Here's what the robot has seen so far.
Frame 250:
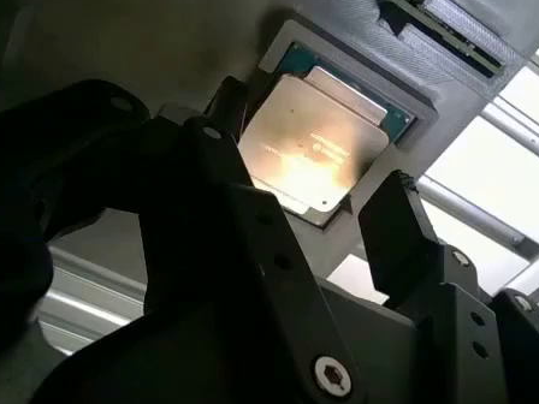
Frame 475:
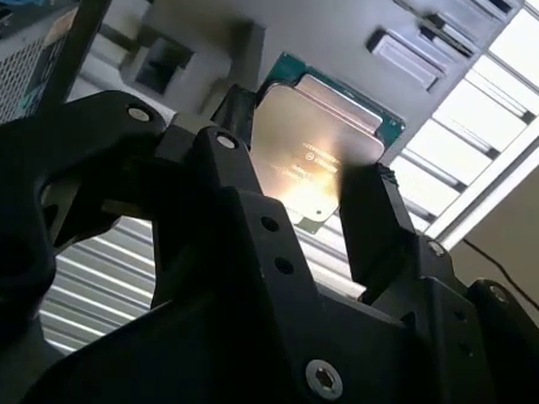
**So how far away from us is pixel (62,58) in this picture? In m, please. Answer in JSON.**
{"value_m": 0.33}

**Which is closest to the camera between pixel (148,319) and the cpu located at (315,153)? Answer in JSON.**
{"value": "pixel (148,319)"}

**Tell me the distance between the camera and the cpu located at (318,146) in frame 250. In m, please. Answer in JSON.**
{"value_m": 0.15}

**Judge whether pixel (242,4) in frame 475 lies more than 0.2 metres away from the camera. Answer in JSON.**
{"value": true}

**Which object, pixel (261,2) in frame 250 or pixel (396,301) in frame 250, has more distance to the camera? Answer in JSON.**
{"value": "pixel (261,2) in frame 250"}

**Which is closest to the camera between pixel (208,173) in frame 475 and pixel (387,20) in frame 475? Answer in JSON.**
{"value": "pixel (208,173) in frame 475"}

